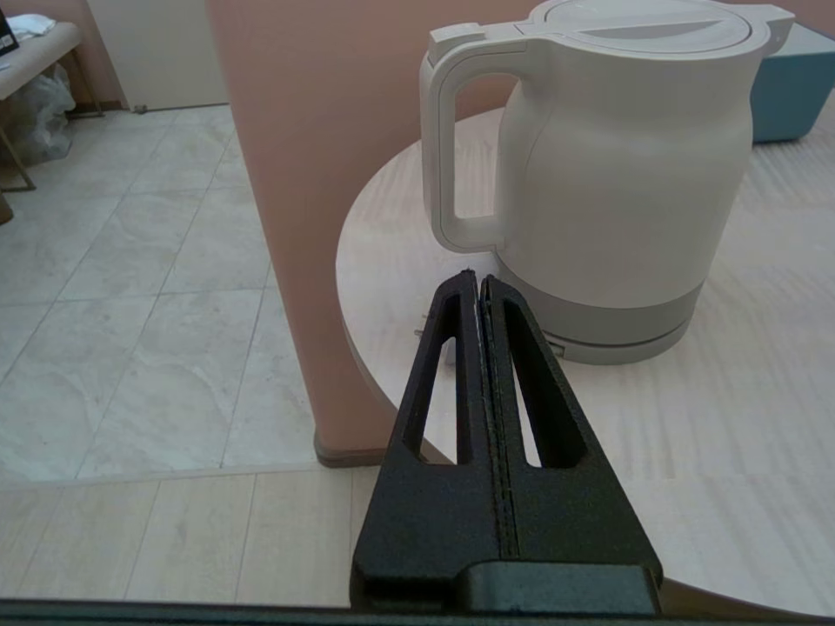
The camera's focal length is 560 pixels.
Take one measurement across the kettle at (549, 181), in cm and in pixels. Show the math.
Physical span: about 16.7 cm
Endpoints: (424, 181), (740, 181)
Span in the image = 740 - 424 = 316 px
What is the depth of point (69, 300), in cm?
144.5
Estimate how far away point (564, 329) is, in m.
0.340
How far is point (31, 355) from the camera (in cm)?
132.4
